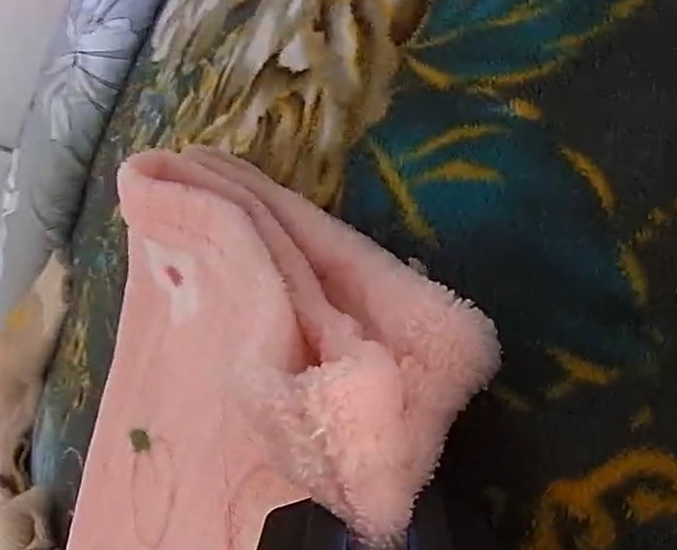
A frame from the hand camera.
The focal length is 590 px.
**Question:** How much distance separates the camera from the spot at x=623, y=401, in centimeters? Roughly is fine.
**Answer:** Maybe 9 centimeters.

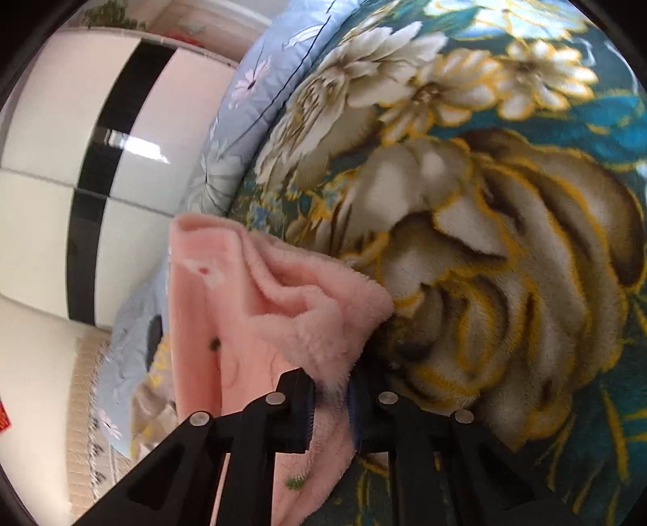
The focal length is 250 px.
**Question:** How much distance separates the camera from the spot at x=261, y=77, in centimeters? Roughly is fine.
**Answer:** Maybe 30 centimeters.

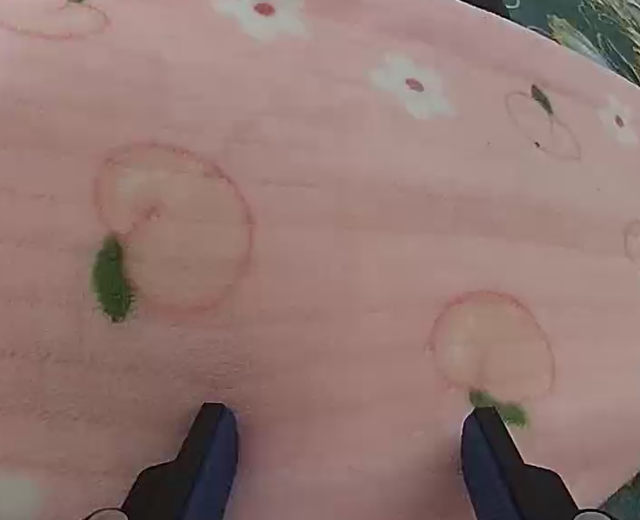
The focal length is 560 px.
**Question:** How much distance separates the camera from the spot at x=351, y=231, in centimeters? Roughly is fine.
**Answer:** Maybe 15 centimeters.

